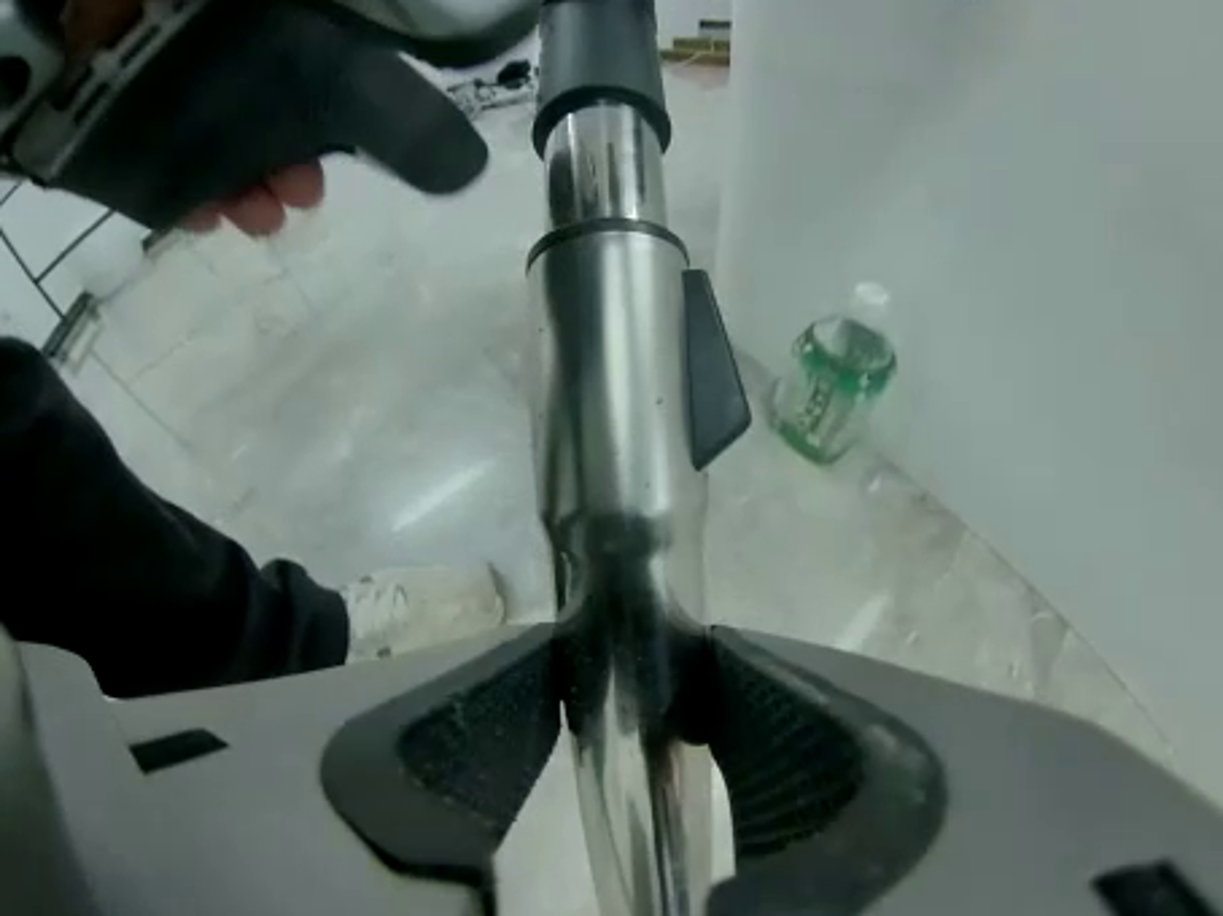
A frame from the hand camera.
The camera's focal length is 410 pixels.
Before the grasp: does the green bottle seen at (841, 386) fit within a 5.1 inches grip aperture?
yes
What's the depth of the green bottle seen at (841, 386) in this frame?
14.4 inches
